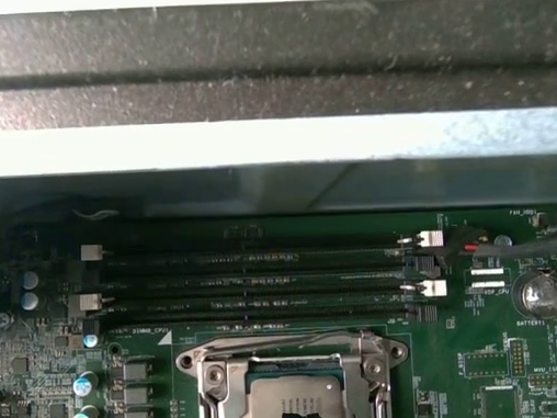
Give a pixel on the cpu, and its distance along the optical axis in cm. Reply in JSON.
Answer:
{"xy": [277, 402], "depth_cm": 17.9}

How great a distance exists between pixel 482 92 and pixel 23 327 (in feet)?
0.662

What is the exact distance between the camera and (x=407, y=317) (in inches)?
7.48

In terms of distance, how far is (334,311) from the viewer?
19.2 centimetres

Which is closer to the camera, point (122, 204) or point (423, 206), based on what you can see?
point (122, 204)

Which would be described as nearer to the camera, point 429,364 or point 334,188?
point 334,188

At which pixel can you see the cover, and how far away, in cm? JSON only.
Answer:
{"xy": [284, 356], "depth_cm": 18.8}

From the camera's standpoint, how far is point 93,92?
1.89 inches

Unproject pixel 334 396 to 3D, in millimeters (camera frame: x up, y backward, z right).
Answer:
(-80, -181, 24)

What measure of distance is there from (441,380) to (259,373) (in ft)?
0.269

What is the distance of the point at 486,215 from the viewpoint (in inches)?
8.06

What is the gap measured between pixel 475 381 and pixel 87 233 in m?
0.187

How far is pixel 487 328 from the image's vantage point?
0.650 feet

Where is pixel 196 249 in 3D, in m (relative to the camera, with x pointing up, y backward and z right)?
(-0.018, -0.192, -0.037)

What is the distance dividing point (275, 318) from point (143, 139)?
153mm

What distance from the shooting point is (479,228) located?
18.5 cm

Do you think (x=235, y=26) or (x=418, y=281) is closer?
(x=235, y=26)

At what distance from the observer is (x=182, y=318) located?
18.8 cm

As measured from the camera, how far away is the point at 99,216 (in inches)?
6.88
